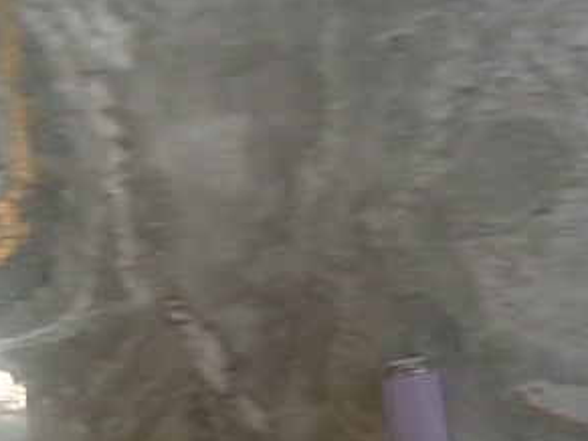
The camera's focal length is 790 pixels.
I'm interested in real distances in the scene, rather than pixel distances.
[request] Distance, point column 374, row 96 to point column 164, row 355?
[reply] 3.4 cm.
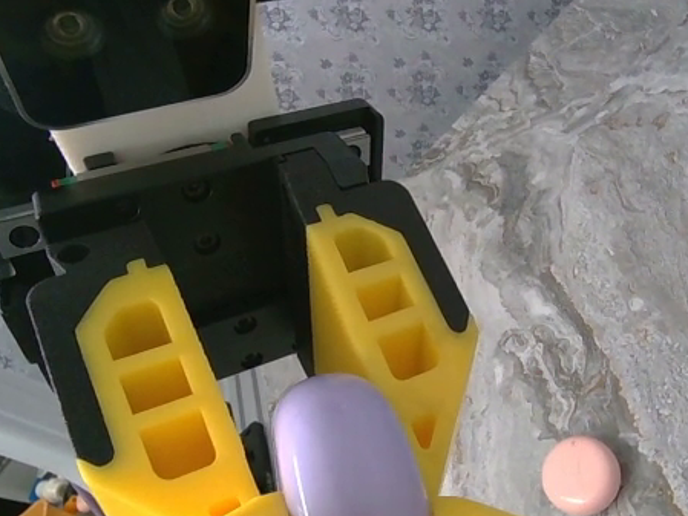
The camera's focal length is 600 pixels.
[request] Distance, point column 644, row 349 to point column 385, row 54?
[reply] 46.1 cm.
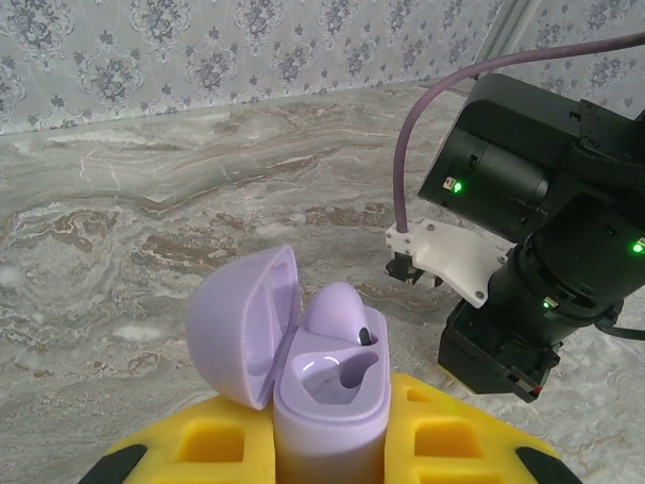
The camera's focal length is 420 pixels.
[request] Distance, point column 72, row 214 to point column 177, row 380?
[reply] 18.7 cm.
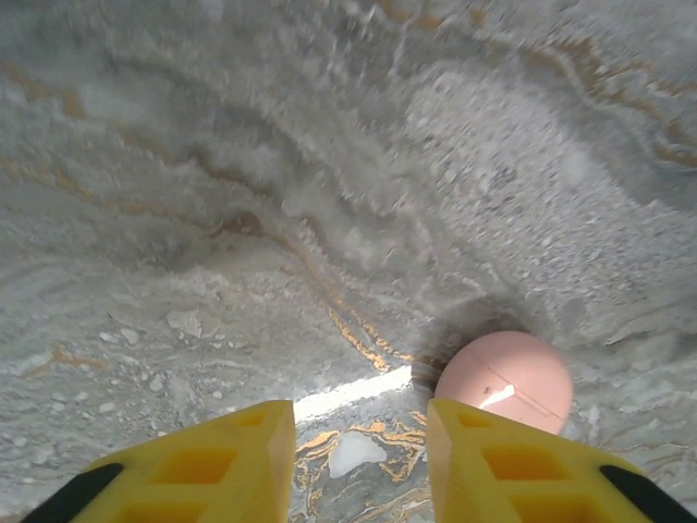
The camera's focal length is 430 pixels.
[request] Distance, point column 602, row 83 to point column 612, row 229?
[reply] 5.2 cm.
